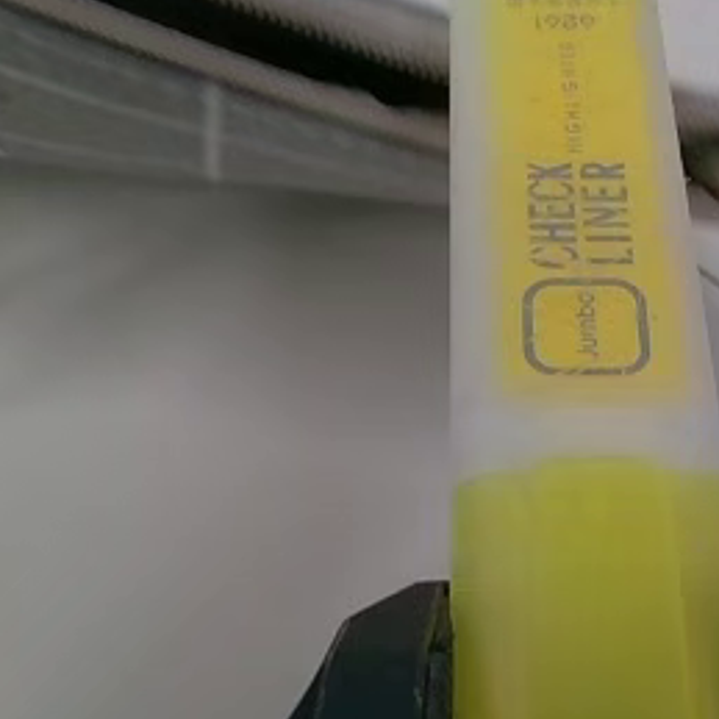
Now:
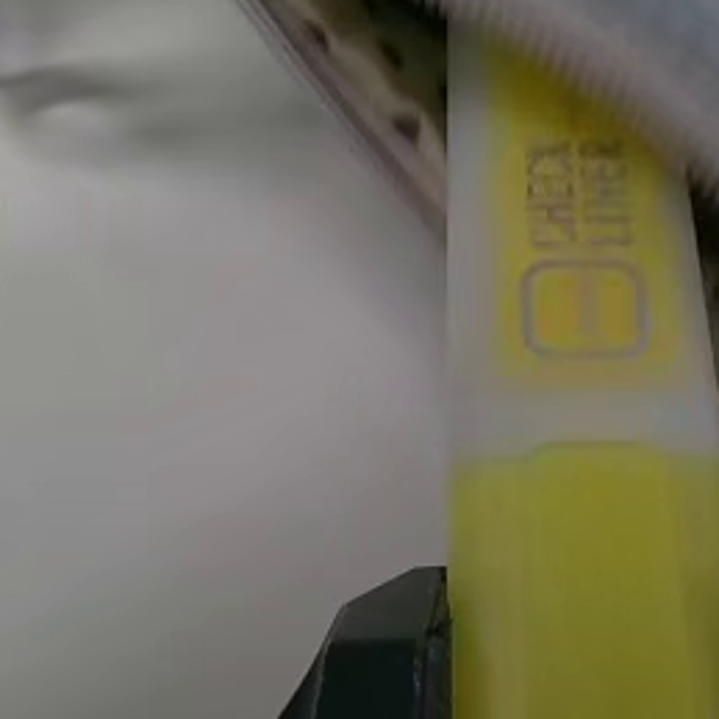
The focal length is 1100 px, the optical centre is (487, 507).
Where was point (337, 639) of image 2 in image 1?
on the gripper
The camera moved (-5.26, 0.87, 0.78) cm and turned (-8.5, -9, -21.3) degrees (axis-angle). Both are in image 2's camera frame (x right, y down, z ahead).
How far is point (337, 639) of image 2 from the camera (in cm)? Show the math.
Same point in image 1: it moves with the camera, so can't triangulate
Depth by eye ≈ 8.0 cm
